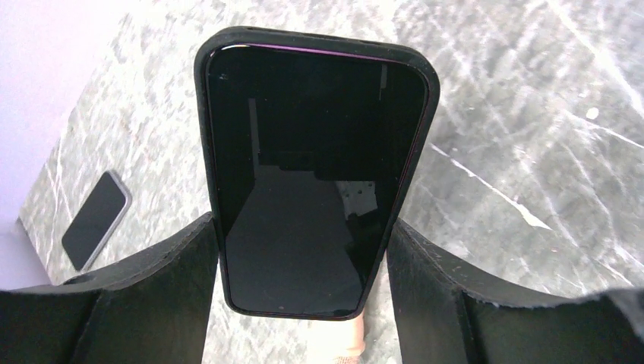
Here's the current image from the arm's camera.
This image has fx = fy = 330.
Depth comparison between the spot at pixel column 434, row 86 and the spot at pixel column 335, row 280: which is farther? the spot at pixel column 335, row 280
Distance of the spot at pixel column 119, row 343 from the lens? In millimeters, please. about 68 millimeters
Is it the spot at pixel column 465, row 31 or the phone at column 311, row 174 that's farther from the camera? the spot at pixel column 465, row 31
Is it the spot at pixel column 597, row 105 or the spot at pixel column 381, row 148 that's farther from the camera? the spot at pixel column 597, row 105
